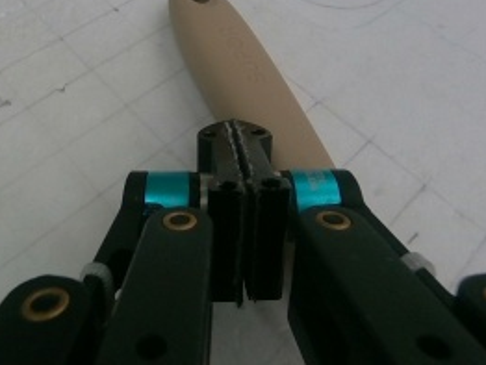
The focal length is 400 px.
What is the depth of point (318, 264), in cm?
6.0
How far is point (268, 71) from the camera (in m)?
0.10
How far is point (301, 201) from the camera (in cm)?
7.5
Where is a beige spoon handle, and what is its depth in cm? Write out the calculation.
Location: (245, 89)
Edge pixels: (208, 102), (271, 63)
Span in the image = √((271 - 208)² + (102 - 63)²) = 74 px
Real span ≈ 1.9 cm
Distance from the camera = focal length · real span / span in the image = 400 · 1.9 / 74 = 10.3 cm
